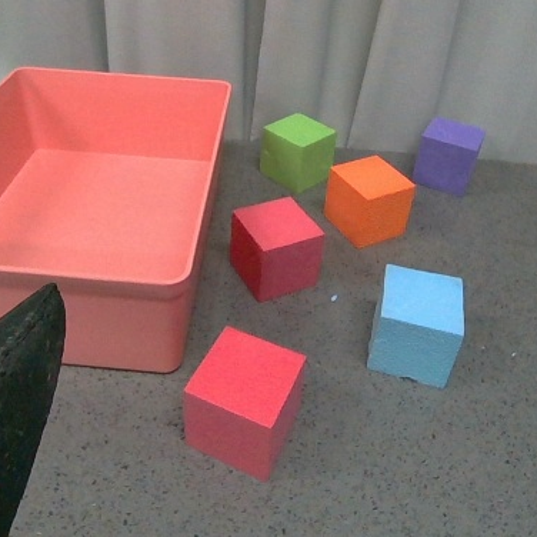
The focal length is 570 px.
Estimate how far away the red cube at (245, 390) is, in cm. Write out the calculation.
Actual size ≈ 8.0 cm
Edge pixels: (215, 458), (268, 342)
Size in the image = √((268 - 215)² + (458 - 342)²) = 128 px
Distance = focal length · actual size / size in the image = 570 · 8.0 / 128 = 35.6 cm
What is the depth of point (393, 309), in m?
0.410
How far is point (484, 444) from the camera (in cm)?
38.7
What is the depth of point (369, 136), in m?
0.718
